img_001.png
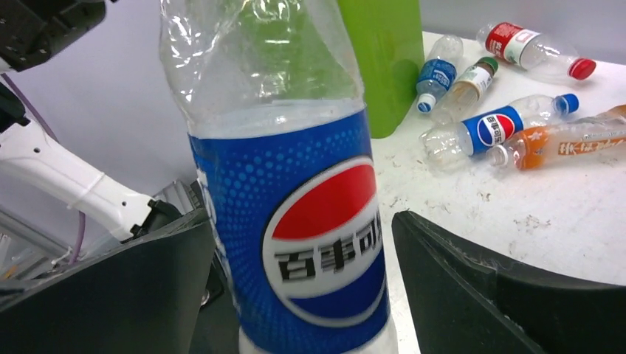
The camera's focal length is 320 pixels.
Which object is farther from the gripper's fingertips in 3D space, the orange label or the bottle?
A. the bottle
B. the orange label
B. the orange label

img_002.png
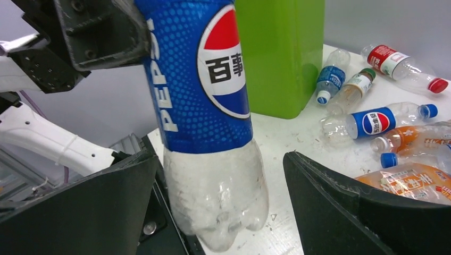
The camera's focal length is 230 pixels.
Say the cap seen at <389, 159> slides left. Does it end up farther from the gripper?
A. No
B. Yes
A. No

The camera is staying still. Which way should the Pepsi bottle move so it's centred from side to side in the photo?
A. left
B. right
A. left

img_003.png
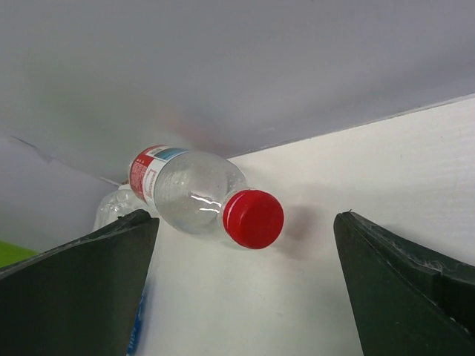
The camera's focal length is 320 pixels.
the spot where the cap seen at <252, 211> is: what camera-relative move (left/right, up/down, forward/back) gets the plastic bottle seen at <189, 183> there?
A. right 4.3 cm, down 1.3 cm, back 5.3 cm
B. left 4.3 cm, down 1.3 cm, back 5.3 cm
A. right 4.3 cm, down 1.3 cm, back 5.3 cm

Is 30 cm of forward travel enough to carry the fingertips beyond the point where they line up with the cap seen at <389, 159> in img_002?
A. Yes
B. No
A. Yes

